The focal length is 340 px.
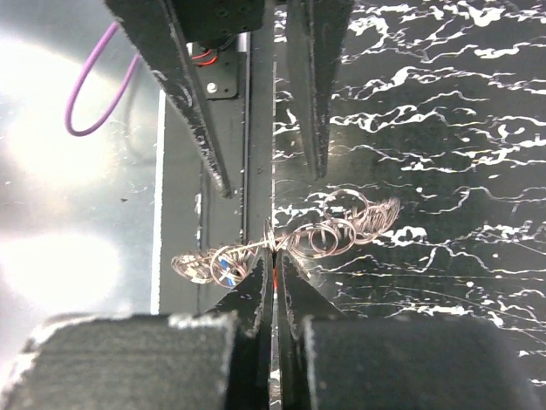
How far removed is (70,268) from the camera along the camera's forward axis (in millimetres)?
510

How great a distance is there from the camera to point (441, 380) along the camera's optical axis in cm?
3.0

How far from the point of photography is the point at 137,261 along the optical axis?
0.496 m

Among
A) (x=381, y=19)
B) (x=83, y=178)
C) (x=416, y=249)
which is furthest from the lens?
(x=83, y=178)

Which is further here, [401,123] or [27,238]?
[27,238]

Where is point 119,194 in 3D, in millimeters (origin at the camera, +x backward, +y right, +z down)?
(-509, -227, -15)

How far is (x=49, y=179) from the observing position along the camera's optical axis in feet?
1.737

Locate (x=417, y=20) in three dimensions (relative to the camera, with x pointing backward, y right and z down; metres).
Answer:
(-0.471, 0.201, -0.257)

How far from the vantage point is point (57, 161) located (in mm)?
530

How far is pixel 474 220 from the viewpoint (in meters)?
0.436

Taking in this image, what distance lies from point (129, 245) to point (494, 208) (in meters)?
0.503

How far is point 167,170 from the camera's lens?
19.70 inches

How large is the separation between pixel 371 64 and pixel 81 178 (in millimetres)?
458

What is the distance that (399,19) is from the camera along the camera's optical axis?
0.475 metres

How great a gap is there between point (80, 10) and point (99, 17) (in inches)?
1.43

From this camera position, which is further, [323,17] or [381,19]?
[381,19]

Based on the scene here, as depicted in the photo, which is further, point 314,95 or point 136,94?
point 136,94

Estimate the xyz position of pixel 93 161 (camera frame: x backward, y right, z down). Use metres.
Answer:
(-0.521, -0.272, -0.066)

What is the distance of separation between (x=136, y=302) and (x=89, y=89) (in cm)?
33.5

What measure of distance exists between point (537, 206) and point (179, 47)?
0.486 m

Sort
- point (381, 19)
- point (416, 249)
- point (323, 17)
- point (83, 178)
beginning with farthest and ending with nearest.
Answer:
point (83, 178), point (381, 19), point (416, 249), point (323, 17)

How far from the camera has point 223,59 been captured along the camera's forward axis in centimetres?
49.8

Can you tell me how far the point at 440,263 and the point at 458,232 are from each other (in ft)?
0.154
